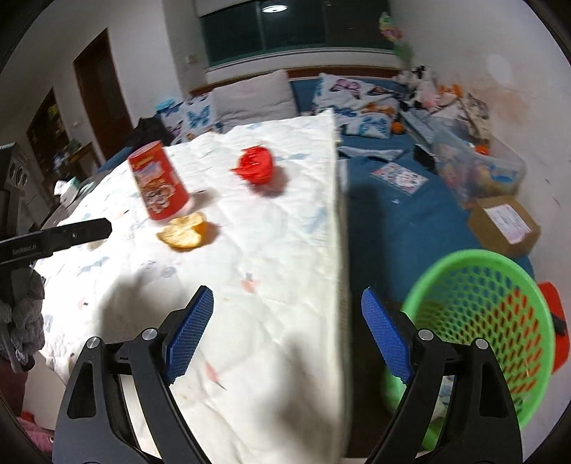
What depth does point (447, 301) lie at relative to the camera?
0.887ft

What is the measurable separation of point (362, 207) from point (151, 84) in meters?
2.193

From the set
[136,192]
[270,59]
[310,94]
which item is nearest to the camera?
[136,192]

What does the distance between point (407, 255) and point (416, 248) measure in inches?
1.59

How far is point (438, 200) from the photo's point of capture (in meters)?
0.690

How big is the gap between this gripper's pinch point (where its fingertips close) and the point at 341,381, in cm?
8.6

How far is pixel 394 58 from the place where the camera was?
4.873 ft

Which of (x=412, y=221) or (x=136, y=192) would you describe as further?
(x=412, y=221)

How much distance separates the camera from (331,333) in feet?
0.526

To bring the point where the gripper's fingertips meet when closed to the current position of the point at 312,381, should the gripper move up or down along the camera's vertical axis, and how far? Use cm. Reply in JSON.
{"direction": "down", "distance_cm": 7.5}

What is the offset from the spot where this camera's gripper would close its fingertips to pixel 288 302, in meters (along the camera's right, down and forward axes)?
(0.000, 0.027, 0.058)

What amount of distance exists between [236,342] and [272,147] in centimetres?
38.4

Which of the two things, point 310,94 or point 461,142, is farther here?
point 310,94

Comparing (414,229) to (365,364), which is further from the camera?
(414,229)

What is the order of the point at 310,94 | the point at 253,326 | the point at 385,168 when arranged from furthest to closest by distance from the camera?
the point at 310,94
the point at 385,168
the point at 253,326

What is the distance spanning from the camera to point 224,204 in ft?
1.029

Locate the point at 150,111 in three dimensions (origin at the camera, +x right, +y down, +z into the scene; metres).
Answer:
(-1.382, -1.198, 1.677)

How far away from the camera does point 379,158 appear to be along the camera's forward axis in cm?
95.5

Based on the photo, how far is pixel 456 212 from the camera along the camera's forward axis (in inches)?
24.86

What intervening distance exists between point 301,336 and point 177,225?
21.8 centimetres

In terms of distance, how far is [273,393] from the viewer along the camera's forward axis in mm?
130

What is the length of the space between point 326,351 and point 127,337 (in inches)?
7.99

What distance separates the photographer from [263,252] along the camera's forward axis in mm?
235

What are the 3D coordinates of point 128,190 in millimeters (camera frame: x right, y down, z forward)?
(-399, -99, 444)

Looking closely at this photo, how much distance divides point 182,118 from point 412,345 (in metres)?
1.943

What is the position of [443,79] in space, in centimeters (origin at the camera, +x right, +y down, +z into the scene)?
(97.2, -93.8, 85.8)

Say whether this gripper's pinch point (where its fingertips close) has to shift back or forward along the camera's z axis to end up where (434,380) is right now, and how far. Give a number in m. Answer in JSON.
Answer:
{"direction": "back", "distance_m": 0.084}
